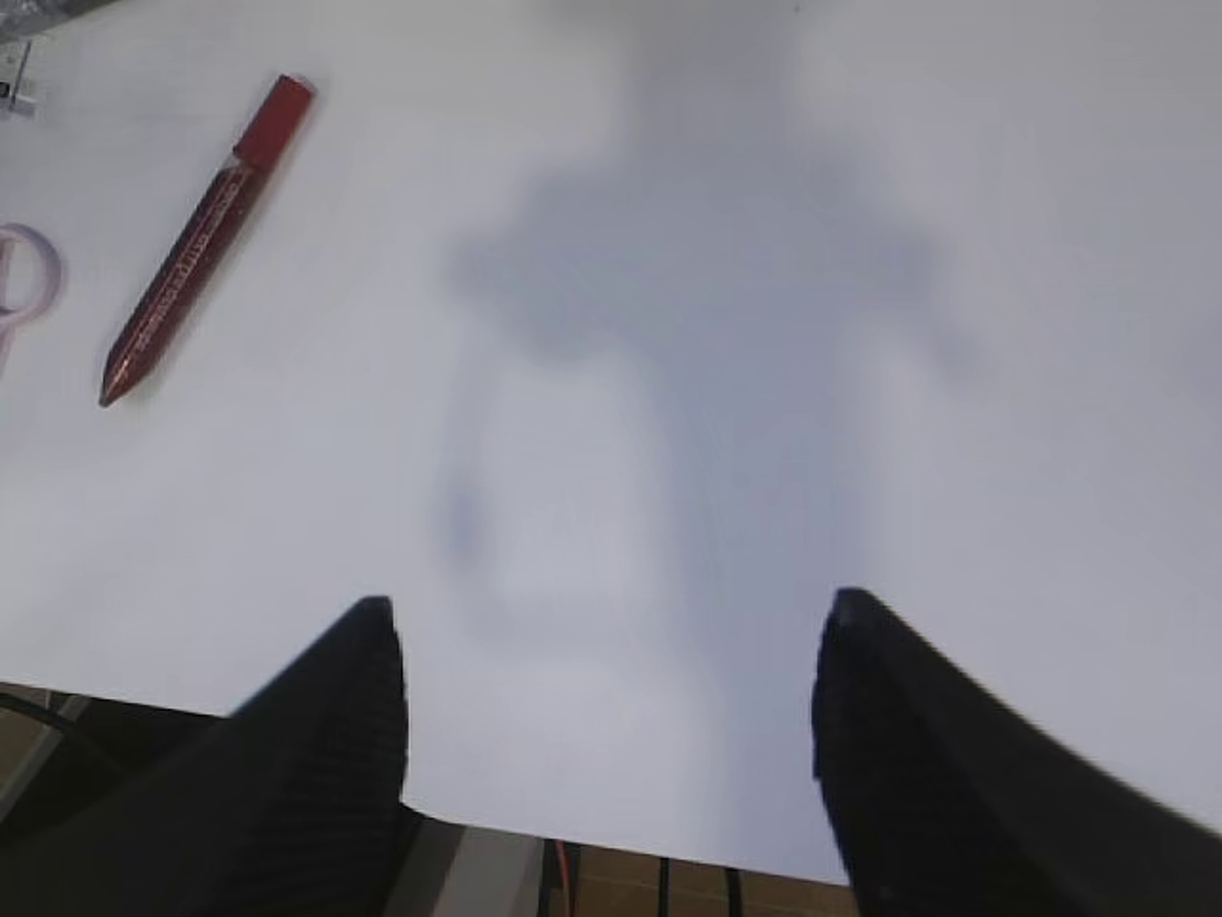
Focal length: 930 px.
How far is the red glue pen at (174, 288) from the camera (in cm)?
31.9
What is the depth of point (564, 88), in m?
0.33
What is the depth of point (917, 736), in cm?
8.7
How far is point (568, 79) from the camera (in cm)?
32.9
